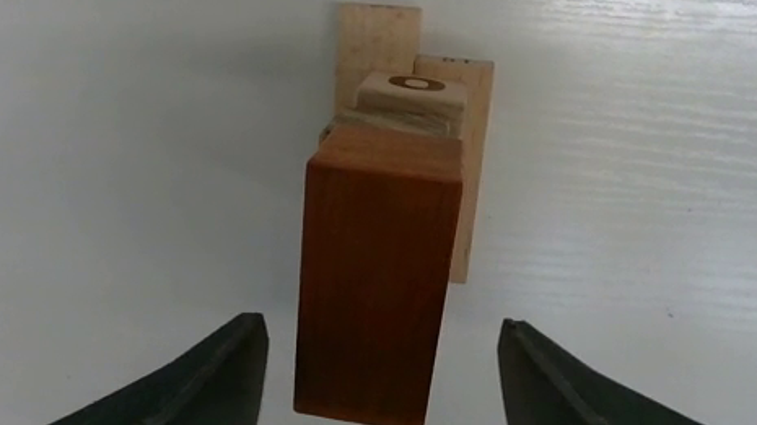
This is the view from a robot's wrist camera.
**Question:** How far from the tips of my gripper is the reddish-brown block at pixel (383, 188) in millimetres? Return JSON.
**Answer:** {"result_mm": 43}

